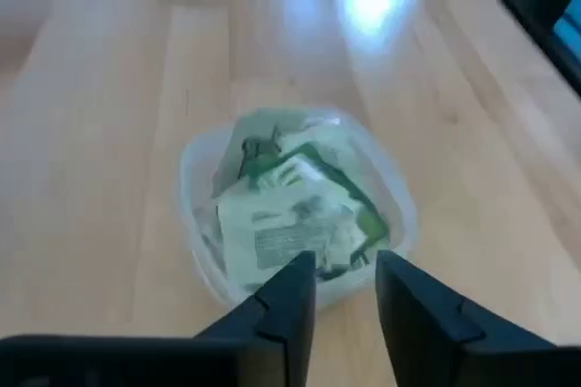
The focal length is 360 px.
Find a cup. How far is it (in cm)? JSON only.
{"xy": [201, 242], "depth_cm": 13.7}
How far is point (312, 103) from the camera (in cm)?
25.5
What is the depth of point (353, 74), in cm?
27.9
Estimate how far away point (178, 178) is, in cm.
20.7
